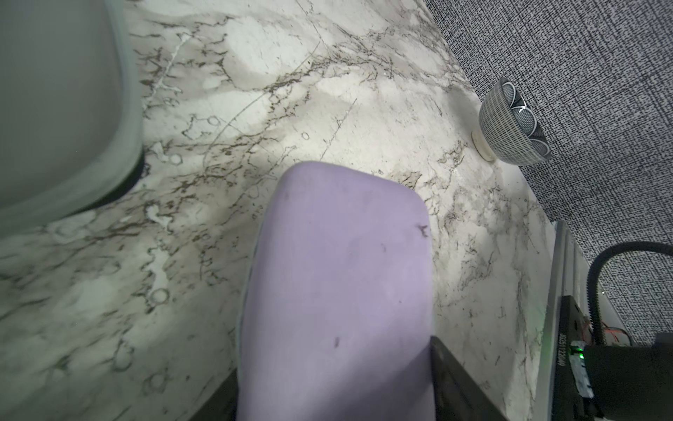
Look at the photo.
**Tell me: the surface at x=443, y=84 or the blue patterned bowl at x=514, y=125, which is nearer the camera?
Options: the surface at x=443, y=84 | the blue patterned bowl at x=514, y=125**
the blue patterned bowl at x=514, y=125

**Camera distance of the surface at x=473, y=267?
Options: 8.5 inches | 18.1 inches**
8.5 inches

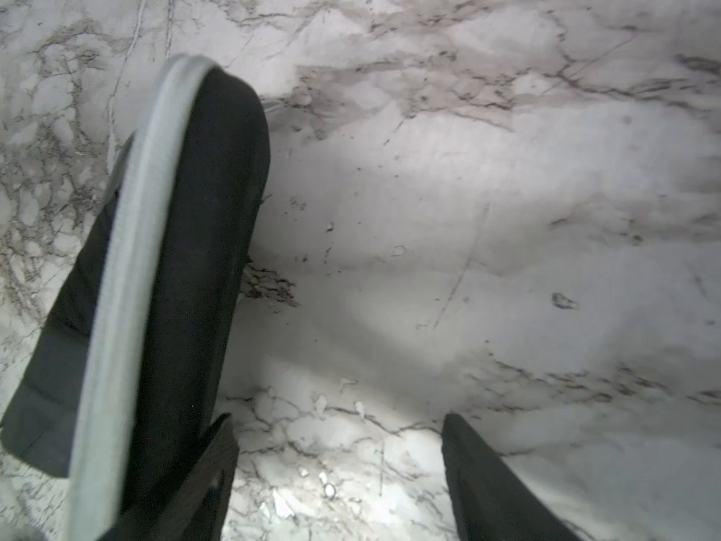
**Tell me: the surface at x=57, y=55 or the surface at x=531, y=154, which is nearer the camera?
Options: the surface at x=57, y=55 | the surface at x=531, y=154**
the surface at x=531, y=154

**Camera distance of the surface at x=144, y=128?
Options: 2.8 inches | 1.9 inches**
2.8 inches

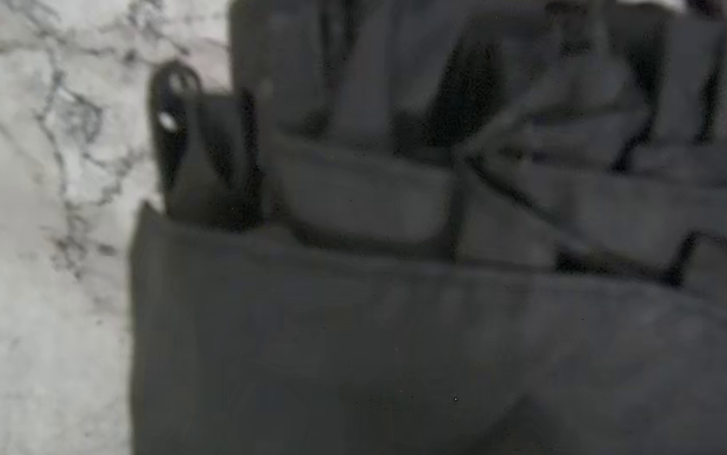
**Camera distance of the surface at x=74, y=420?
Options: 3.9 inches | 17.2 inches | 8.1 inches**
3.9 inches

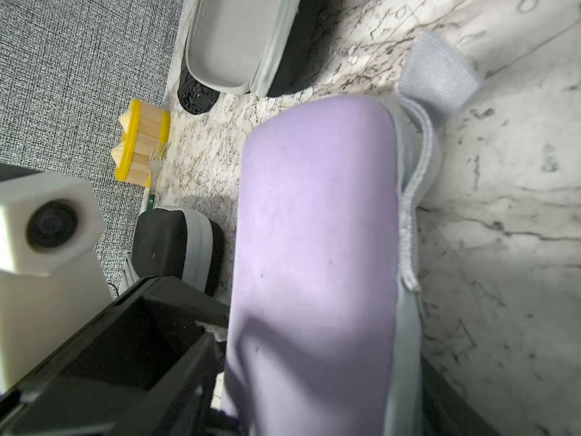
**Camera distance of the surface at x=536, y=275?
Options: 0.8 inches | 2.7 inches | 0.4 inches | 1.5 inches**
2.7 inches

